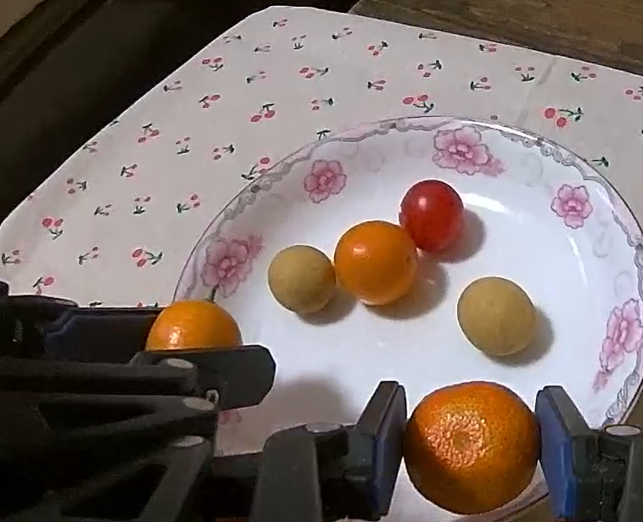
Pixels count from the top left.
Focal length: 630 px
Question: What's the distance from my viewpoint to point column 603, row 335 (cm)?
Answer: 20.6 cm

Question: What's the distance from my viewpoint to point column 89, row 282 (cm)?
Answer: 32.2 cm

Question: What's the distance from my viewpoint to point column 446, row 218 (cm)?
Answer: 24.9 cm

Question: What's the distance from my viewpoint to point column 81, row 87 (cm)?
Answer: 41.7 cm

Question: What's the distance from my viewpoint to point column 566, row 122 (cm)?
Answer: 29.2 cm

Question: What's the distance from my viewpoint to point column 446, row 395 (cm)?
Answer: 13.2 cm

